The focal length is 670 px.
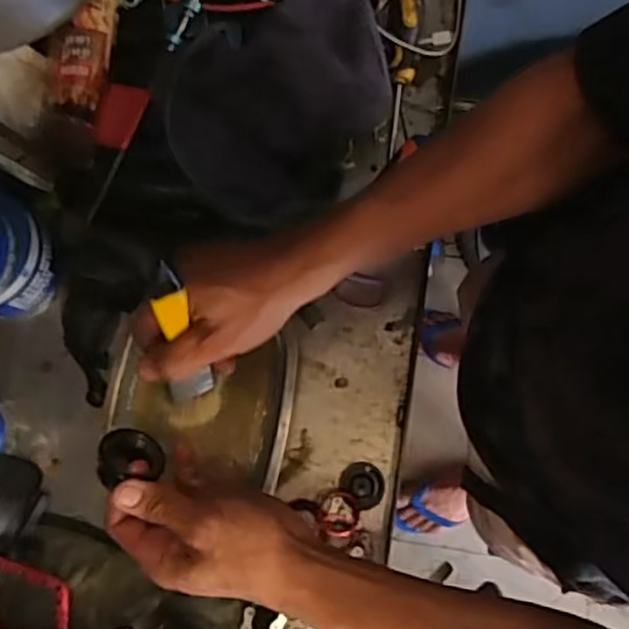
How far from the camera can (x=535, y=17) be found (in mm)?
891

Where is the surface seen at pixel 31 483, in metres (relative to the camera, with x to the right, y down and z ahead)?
(-0.238, 0.142, 0.584)

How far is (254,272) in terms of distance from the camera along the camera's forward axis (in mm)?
430

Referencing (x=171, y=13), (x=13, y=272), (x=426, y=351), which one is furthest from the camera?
(x=426, y=351)

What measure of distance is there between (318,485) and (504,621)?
21.1cm

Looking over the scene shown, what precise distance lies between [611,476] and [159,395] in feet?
1.02

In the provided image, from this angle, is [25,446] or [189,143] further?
[25,446]

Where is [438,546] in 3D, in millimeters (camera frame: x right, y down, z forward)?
(254, 472, 1386)

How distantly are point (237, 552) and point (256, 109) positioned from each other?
1.068 feet

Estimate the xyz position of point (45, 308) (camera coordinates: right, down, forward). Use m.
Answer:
(-0.245, -0.006, 0.624)

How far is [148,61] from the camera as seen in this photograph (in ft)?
1.87

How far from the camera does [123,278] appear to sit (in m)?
0.59

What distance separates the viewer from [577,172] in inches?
16.15

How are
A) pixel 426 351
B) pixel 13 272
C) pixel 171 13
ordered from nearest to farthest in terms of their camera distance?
pixel 13 272 < pixel 171 13 < pixel 426 351

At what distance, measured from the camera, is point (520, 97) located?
15.88 inches

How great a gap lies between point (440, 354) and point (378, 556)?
86.3 centimetres

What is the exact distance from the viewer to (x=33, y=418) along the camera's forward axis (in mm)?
608

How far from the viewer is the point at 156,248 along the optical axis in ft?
1.87

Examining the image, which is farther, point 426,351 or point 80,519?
point 426,351

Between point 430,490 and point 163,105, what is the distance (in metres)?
1.02

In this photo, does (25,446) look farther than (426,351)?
No

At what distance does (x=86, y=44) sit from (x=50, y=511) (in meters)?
0.40

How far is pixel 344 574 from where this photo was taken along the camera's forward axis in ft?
1.40
